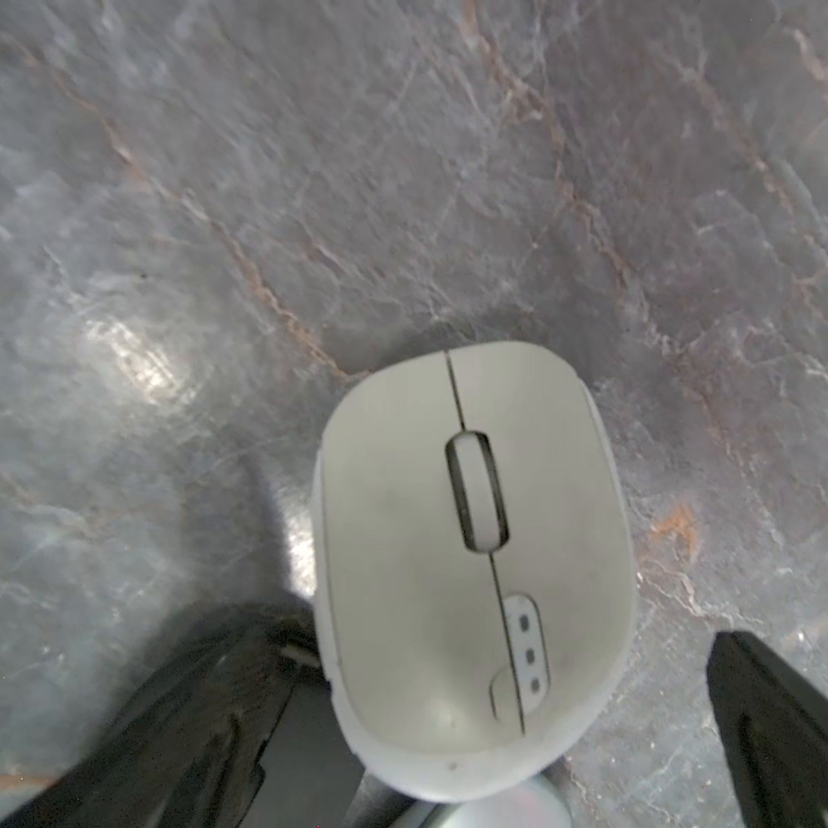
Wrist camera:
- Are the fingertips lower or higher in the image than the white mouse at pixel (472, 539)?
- lower
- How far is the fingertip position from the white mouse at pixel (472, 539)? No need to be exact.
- ~3cm
